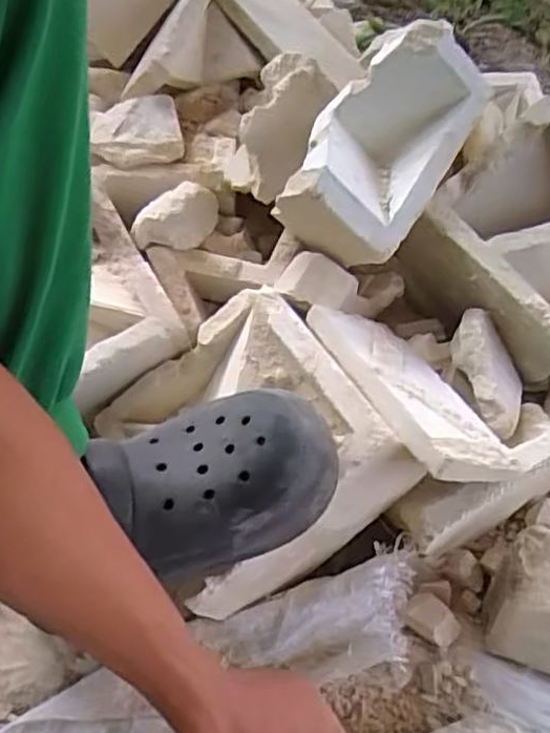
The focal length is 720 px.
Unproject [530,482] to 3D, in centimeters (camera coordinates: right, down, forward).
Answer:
(21.3, 9.6, 59.9)

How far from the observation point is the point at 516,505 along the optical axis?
63.7cm

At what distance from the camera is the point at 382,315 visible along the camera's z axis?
0.697 m

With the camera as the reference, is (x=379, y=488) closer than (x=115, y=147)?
Yes

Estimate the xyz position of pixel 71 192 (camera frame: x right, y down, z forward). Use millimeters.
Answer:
(-96, -83, 341)

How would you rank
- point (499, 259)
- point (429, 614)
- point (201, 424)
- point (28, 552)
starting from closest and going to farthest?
point (28, 552) < point (201, 424) < point (429, 614) < point (499, 259)

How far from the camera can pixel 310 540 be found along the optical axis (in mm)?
562

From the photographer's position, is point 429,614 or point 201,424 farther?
point 429,614

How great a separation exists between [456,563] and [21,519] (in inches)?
15.80

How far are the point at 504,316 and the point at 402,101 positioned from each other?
0.723ft

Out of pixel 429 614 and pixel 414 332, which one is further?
pixel 414 332

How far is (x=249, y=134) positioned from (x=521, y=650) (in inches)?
19.44

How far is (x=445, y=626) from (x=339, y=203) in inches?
13.69

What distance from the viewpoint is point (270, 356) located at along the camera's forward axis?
0.598 meters

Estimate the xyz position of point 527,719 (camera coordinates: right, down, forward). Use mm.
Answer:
(192, 268, 553)

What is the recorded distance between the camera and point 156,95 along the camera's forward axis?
2.444 feet

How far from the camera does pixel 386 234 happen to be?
23.78 inches

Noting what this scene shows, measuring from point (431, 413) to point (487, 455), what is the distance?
5.1 cm

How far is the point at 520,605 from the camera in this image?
0.541 m

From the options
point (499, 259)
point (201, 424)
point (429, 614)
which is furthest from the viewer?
point (499, 259)

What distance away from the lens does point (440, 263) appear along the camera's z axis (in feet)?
2.167

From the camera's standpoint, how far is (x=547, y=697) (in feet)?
1.830

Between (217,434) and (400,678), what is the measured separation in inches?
9.90
